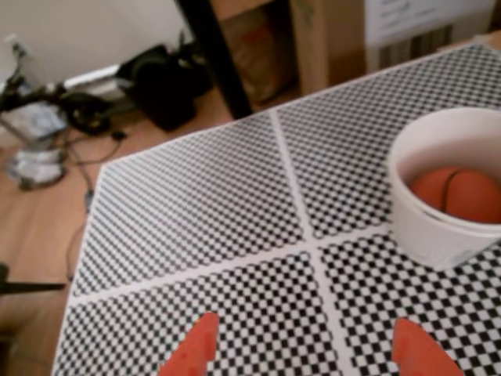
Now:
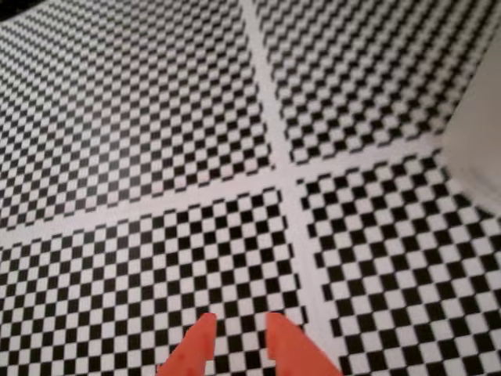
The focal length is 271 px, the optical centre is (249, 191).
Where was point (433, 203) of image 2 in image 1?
[389, 259]
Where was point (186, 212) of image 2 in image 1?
[259, 265]
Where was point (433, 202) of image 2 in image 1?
[389, 258]
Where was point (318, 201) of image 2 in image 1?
[329, 258]
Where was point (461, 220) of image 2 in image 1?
[404, 267]
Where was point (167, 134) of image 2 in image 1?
[246, 223]
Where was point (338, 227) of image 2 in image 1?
[340, 272]
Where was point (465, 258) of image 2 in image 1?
[407, 288]
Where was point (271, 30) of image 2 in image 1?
[298, 166]
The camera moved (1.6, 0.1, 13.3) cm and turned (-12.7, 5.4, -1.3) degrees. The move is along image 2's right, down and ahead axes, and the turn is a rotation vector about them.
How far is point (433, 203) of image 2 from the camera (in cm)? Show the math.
Same point in image 1: (389, 259)
Lens distortion: small
With the camera's turn undone = (389, 259) rotated by (12.7, -5.4, 1.3) degrees = (354, 199)
Shift in x = 354 - 433 = -79 px
Pixels from centre = 354 - 249 = 105 px
Depth = (focal length * move right - pixels from centre * move ahead) / shift = (271 * 1.6 - 105 * 13.3) / (-79) = (433.6 - 1396.5) / (-79) = -962.9 / (-79) = 12.2 cm
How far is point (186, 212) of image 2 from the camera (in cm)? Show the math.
Same point in image 1: (259, 265)
Lens distortion: small
With the camera's turn undone = (259, 265) rotated by (12.7, -5.4, 1.3) degrees = (232, 203)
Shift in x = 232 - 186 = 46 px
Pixels from centre = 232 - 249 = -17 px
Depth = (focal length * move right - pixels from centre * move ahead) / shift = (271 * 1.6 - (-17) * 13.3) / 46 = (433.6 - (-226.1)) / 46 = 659.7 / 46 = 14.3 cm
